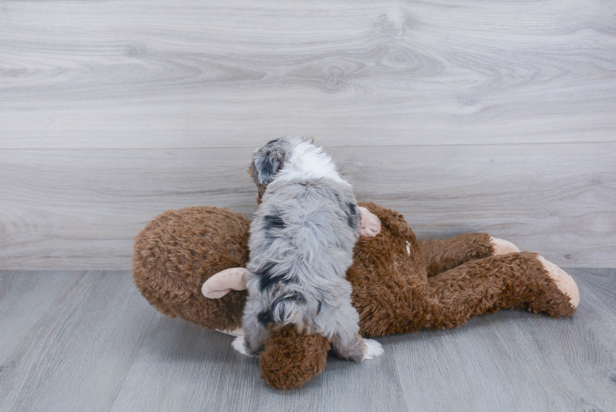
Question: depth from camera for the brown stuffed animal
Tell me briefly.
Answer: That's 30.4 inches.

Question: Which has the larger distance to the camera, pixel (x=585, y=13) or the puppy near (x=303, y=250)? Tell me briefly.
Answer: I think pixel (x=585, y=13).

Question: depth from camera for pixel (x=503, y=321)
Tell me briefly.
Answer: Looks like 32.2 inches.

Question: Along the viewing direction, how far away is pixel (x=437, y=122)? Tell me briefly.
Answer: Its depth is about 34.5 inches.

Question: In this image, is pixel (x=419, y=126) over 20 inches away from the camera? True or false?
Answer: True.

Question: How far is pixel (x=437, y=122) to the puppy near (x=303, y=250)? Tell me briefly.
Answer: ~13.2 inches

